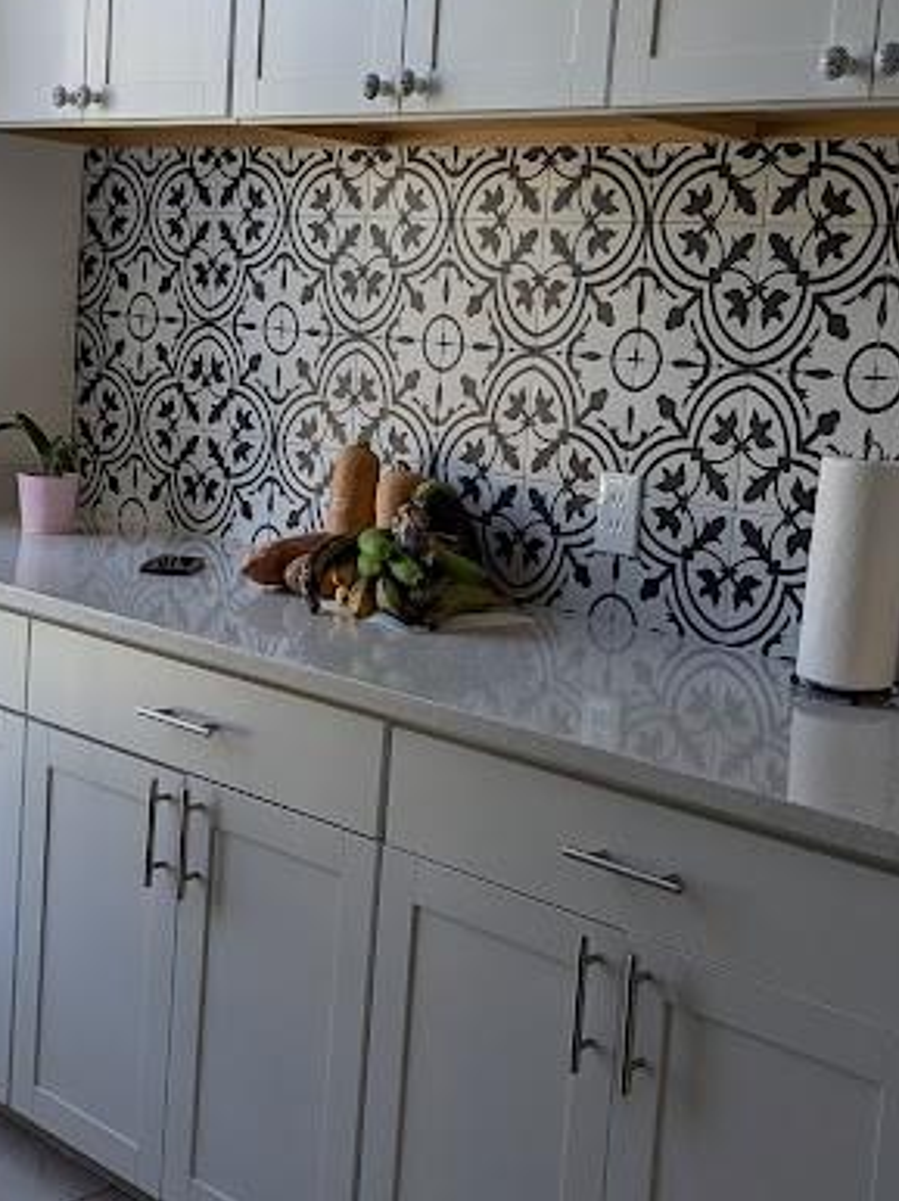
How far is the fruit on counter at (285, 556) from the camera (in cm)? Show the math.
Edge pixels: (321, 529), (265, 590)
True size ≈ 12.6 cm
Size in the image = √((321 − 265)² + (590 − 529)²) = 83 px
Focal length ≈ 1770 px
Distance = focal length × true size / size in the image = 1770 × 12.6 / 83 = 268.7 cm
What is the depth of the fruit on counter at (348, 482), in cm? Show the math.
Edge pixels: (356, 441), (347, 536)
True size ≈ 15.0 cm
Size in the image = √((356 − 347)² + (536 − 441)²) = 95 px
Distance = focal length × true size / size in the image = 1770 × 15.0 / 95 = 279.5 cm
